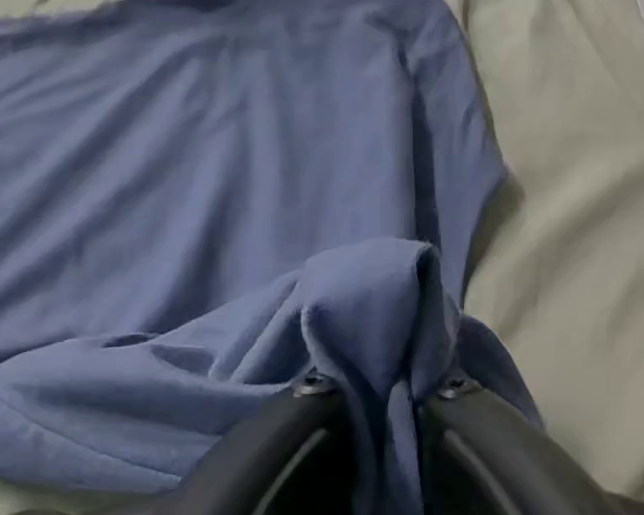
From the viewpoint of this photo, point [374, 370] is 4 inches away.
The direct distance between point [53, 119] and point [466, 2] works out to 14 inches.
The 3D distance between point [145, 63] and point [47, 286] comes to 7 inches.
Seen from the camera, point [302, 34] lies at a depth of 13 inches.
